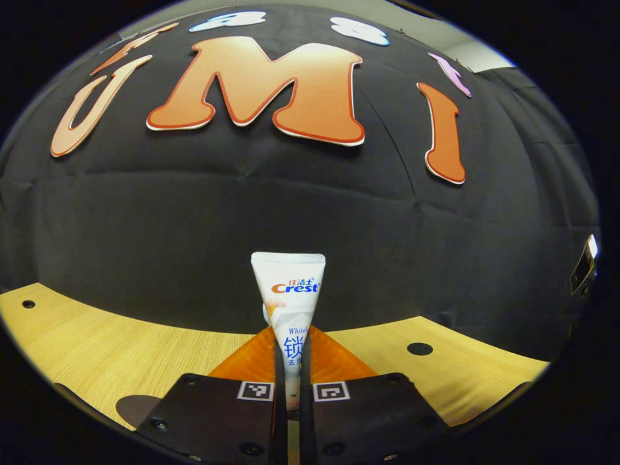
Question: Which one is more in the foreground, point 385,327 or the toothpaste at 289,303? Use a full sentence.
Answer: Between point 385,327 and the toothpaste at 289,303, the lens is nearest to the toothpaste at 289,303.

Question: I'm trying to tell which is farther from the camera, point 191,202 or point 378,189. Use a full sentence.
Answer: Comparing point 191,202 with point 378,189, the object at greater depth is point 378,189.

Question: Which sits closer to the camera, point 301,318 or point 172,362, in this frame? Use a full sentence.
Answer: Looking at point 301,318 and point 172,362, what sits nearer the lens is point 301,318.

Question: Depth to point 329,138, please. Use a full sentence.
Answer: The z-distance from the camera to point 329,138 is 11.4 inches.

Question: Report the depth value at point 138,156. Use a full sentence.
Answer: In this image, the depth of point 138,156 is roughly 8.6 inches.

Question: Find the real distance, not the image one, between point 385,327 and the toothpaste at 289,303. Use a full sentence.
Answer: The vector from point 385,327 to the toothpaste at 289,303 has a length of 14.4 inches.

